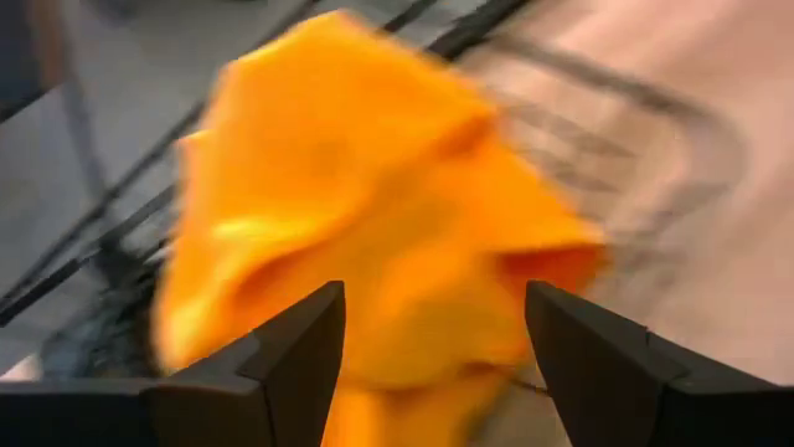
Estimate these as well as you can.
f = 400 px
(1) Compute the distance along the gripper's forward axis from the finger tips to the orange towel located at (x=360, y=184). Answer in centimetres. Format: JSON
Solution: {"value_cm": 5.3}
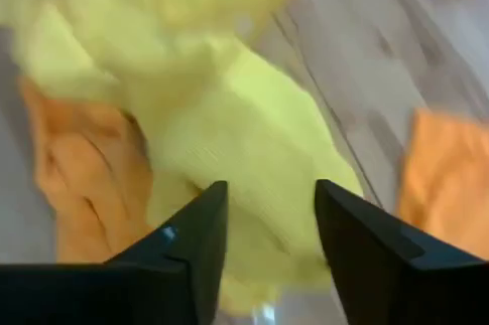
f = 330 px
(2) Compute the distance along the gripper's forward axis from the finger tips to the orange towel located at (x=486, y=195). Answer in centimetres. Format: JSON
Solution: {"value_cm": 16.8}
